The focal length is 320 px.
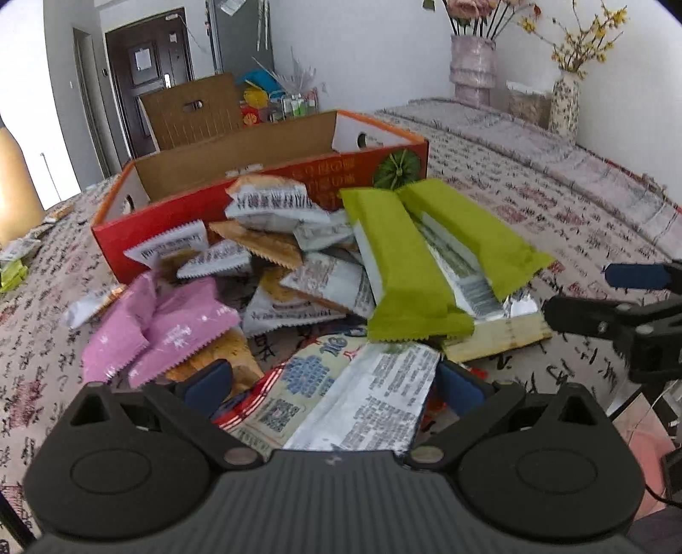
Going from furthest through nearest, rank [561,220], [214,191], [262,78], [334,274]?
[262,78] → [561,220] → [214,191] → [334,274]

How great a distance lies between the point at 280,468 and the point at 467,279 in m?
0.170

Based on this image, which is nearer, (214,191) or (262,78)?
(214,191)

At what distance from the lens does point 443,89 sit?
3.061 ft

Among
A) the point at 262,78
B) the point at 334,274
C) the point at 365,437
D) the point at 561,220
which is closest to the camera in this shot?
the point at 365,437

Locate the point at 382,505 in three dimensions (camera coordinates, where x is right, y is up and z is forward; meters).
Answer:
(0.008, -0.038, 0.045)

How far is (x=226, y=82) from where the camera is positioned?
1043 mm

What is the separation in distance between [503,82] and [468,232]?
80.7cm

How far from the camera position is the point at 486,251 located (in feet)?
0.610

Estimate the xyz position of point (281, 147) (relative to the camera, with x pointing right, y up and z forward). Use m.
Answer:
(-0.081, 0.209, 0.450)

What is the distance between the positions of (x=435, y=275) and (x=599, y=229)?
0.293 m

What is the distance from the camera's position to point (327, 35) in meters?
1.458

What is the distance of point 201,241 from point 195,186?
25.9cm

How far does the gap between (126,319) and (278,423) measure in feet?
0.363

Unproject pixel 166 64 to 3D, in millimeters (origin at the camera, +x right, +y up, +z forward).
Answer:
(-2353, 3067, 3179)

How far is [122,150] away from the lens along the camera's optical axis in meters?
3.233

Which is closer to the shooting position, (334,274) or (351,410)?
(351,410)

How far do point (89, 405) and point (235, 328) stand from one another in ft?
0.367

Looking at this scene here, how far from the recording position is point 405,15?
2.923 feet

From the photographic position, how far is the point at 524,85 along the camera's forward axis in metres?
0.611

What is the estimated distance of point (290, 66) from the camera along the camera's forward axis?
7.024ft

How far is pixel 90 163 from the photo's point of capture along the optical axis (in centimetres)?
222.3

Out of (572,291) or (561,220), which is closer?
(572,291)
